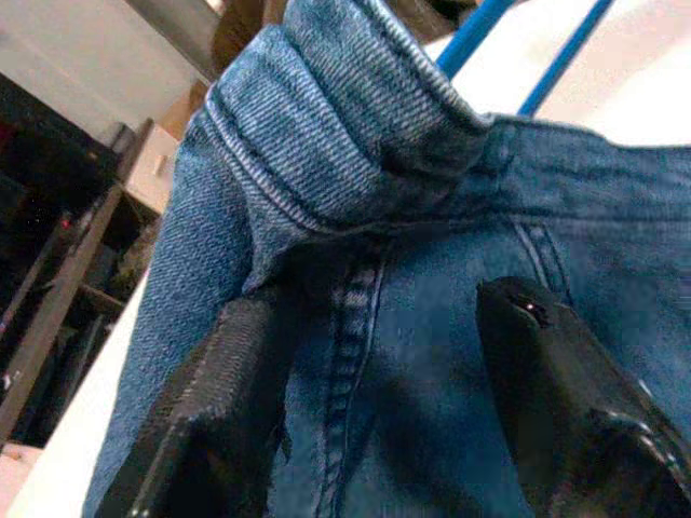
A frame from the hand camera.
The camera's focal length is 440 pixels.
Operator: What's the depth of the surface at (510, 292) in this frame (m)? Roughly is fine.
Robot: About 0.08 meters.
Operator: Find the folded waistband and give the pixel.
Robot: (347, 130)
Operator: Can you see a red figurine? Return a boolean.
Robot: False
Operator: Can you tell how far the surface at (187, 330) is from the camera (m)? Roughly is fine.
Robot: About 0.10 meters.
